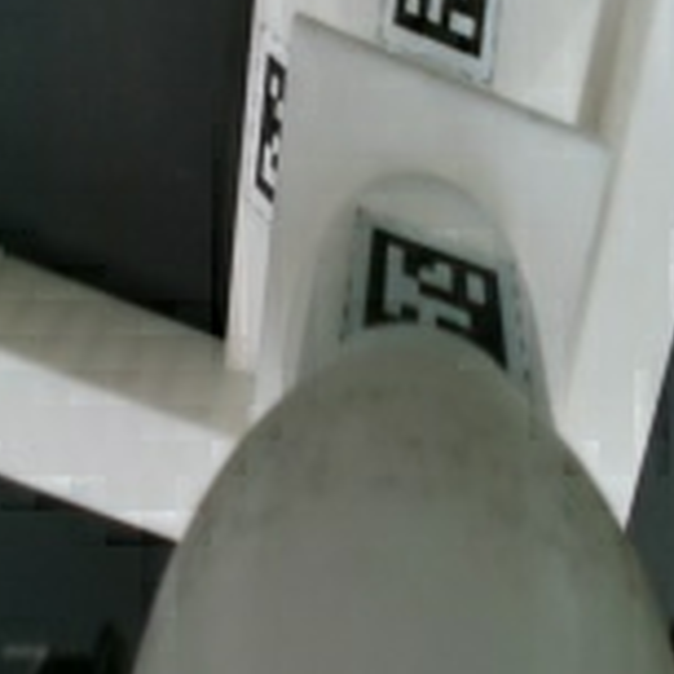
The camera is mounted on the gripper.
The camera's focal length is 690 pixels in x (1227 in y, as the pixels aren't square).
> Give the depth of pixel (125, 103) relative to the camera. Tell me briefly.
0.194 m, roughly.
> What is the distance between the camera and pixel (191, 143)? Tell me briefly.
About 0.195 m.
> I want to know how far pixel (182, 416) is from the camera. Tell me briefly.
Somewhere near 0.185 m.
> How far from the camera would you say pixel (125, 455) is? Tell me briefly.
0.186 m.
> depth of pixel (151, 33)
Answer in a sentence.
I'd estimate 0.189 m.
